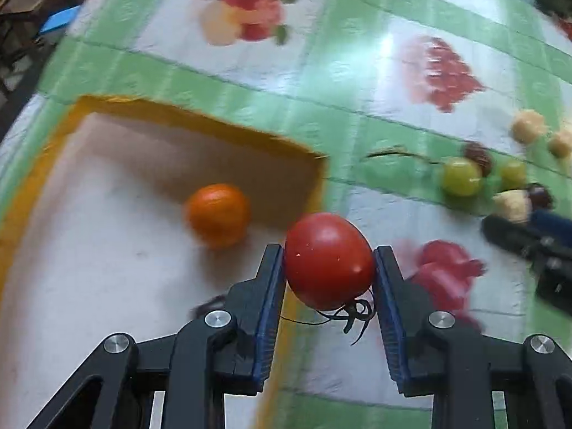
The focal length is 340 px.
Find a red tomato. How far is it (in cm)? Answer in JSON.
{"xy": [329, 268], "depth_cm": 10.5}
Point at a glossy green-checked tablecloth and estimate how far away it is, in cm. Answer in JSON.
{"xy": [331, 90], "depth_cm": 26.1}
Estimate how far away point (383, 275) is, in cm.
10.3
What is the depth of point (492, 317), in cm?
19.6
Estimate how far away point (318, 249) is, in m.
0.107
